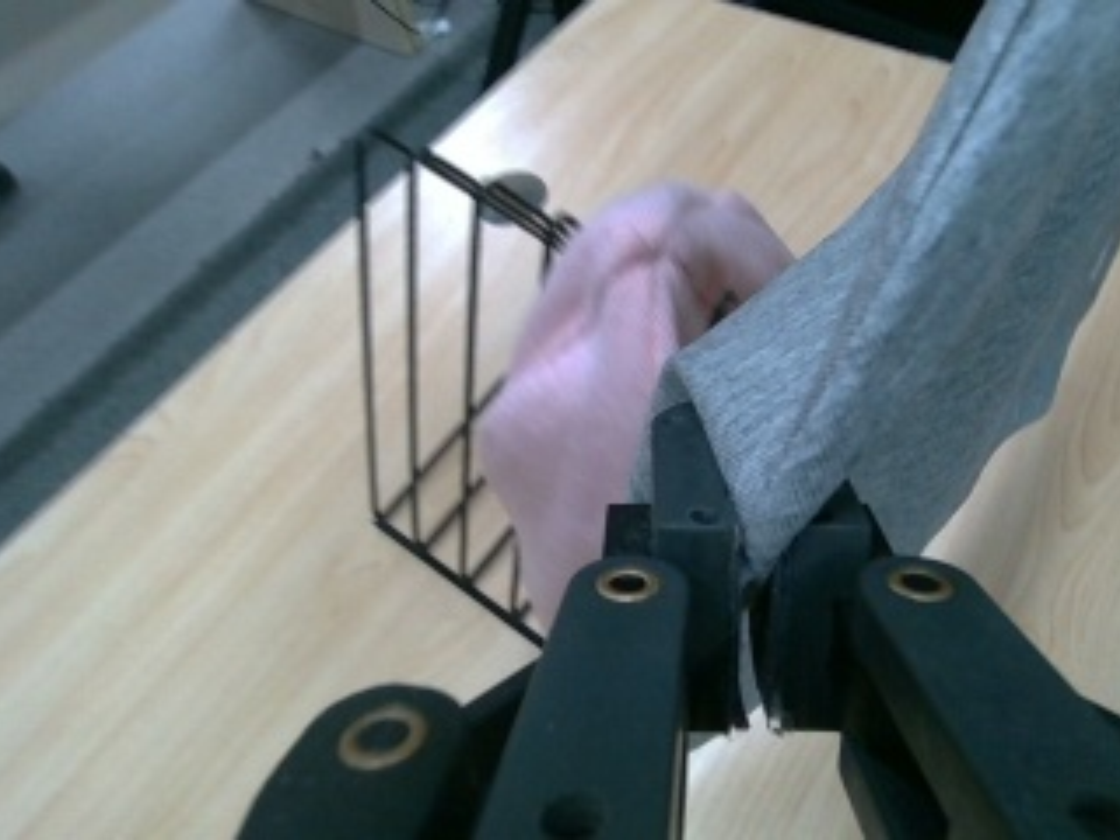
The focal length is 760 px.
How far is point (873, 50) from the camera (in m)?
0.541
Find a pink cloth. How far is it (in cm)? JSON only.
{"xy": [680, 253], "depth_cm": 21.2}
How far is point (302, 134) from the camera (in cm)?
149.2
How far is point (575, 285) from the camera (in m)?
0.217
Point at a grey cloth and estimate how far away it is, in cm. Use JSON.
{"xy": [876, 372], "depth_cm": 8.6}
